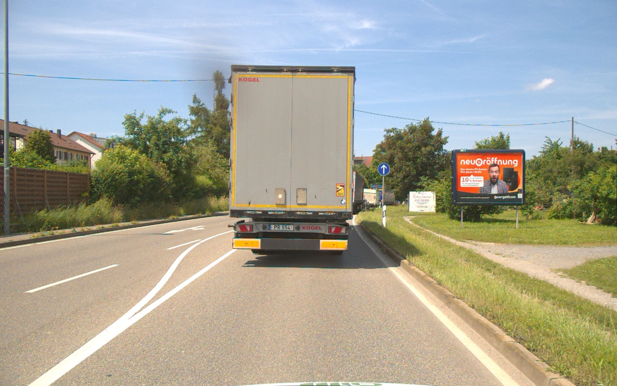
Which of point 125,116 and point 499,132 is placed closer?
point 125,116

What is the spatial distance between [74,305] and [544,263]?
12.6 metres

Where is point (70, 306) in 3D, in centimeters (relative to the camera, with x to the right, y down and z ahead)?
(-325, 148, 693)

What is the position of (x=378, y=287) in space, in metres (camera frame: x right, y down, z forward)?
(1.08, 1.54, 8.62)

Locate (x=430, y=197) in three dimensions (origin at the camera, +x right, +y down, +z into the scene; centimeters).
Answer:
(1028, 63, 4583)

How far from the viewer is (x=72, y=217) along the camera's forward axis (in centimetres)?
1903

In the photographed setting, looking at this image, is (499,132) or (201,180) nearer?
(201,180)

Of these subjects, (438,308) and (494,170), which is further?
(494,170)

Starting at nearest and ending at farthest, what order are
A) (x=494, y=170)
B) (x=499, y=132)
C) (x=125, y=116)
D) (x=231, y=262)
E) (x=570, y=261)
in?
(x=231, y=262) < (x=570, y=261) < (x=494, y=170) < (x=125, y=116) < (x=499, y=132)

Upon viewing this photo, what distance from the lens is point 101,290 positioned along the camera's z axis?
8.05 m

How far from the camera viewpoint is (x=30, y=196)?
59.3 ft

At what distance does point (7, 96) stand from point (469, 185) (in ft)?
70.4

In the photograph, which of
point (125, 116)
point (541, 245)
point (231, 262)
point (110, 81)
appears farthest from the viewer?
point (110, 81)

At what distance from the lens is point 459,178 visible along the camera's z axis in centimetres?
2778

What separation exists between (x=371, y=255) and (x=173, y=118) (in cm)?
2267

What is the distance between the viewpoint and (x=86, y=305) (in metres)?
6.91

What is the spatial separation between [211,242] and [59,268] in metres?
5.90

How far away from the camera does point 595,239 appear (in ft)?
74.9

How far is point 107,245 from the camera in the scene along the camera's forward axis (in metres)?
14.4

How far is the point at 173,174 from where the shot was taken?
31530 mm

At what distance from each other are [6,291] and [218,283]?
10.4 feet

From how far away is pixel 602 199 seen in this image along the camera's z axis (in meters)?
28.8

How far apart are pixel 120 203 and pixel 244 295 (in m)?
18.7
